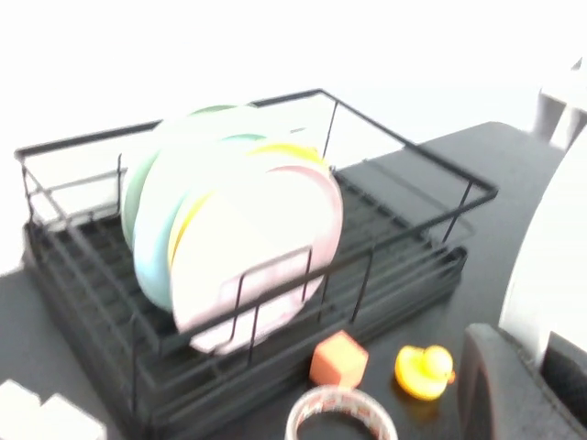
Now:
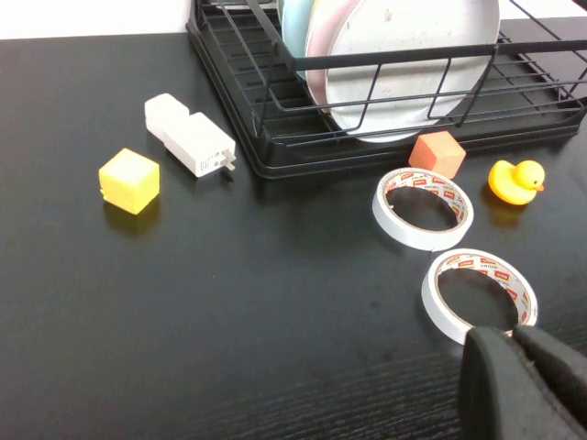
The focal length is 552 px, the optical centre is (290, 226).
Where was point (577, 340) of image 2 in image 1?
out of view
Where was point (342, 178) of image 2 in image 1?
[243, 424]
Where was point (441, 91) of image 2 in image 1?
[324, 289]
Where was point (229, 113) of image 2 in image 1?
[92, 373]
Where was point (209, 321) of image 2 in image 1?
out of view
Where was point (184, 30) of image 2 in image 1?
[21, 264]
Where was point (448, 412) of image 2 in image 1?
out of view
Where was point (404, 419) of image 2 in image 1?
out of view
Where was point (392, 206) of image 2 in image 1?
out of view
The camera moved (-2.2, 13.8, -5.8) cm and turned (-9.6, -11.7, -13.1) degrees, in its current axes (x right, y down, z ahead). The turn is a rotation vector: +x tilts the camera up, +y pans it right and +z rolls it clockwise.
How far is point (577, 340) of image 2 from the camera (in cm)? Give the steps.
Same point in image 1: out of view, so can't triangulate
Estimated depth ≈ 47.1 cm
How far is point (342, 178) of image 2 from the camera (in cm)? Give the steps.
Same point in image 1: (243, 424)
Lens distortion: small
Corrected for the turn = (243, 424) rotated by (9.6, 11.7, 13.1) degrees = (323, 322)
Parallax in y = 322 - 178 = 144 px
Pixels from centre = 322 - 226 = 96 px
Depth = (focal length × move down - pixels from centre × move ahead) / parallax = (552 × 13.8 - 96 × (-5.8)) / 144 = (7617.6 - (-556.8)) / 144 = 8174.4 / 144 = 56.8 cm
